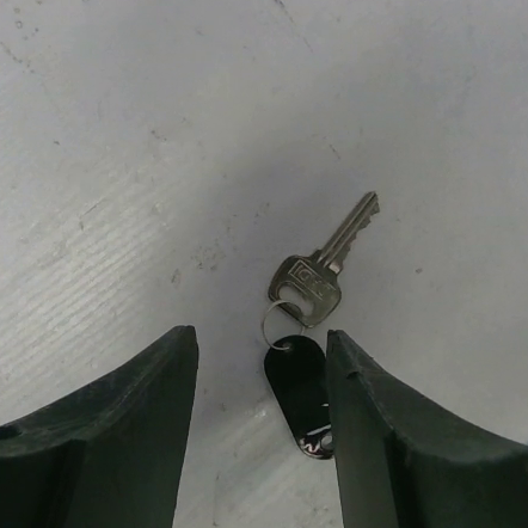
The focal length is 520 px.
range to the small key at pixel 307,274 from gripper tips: 4.0 centimetres
